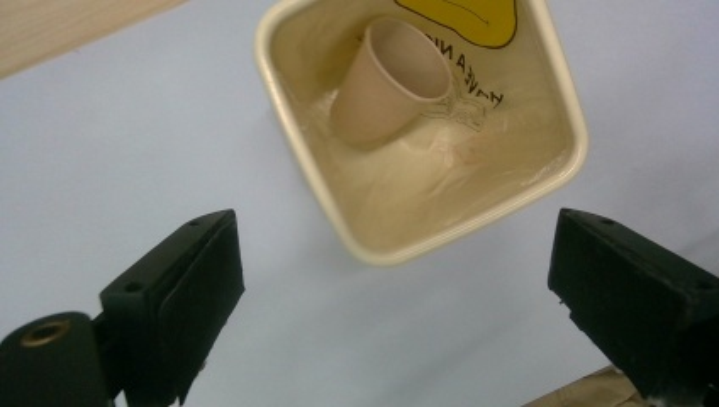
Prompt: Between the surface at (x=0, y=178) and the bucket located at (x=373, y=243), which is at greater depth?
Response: surface at (x=0, y=178)

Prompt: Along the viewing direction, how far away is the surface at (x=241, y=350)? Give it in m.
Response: 0.36

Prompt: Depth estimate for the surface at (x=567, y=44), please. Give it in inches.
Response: 14

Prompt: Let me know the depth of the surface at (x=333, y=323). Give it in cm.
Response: 36

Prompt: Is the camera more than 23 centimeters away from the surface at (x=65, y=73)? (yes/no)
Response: yes

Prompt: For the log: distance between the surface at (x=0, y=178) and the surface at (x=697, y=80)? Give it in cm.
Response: 65

